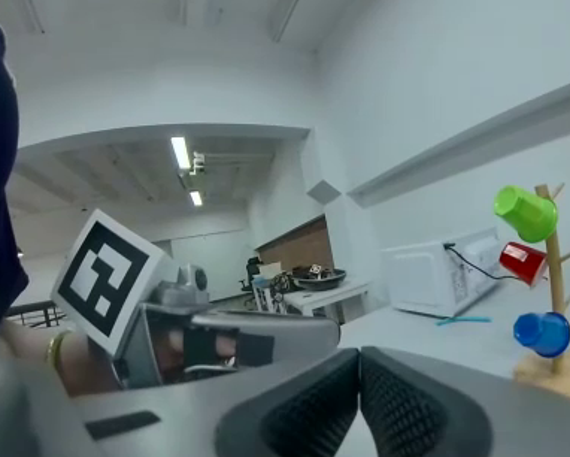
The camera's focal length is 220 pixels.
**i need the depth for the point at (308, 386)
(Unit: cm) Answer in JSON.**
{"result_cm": 7.2}

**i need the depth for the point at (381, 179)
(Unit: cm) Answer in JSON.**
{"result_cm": 153.1}

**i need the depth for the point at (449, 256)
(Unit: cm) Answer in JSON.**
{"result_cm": 54.2}

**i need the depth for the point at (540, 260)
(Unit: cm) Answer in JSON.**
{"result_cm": 19.4}

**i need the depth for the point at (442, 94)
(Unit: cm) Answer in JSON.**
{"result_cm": 86.2}

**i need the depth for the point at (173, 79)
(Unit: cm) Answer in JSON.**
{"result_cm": 173.0}

